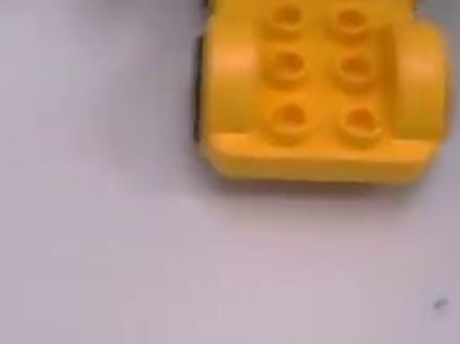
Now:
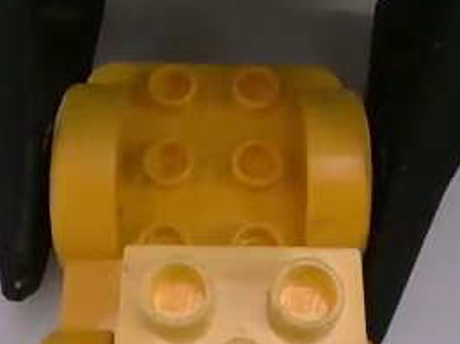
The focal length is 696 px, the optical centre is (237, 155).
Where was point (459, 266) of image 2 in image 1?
out of view
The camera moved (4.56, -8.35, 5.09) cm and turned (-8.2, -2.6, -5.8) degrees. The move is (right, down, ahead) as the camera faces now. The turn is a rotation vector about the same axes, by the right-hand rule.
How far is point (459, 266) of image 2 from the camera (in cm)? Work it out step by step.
Same point in image 1: out of view, so can't triangulate
Estimated depth ≈ 14.7 cm
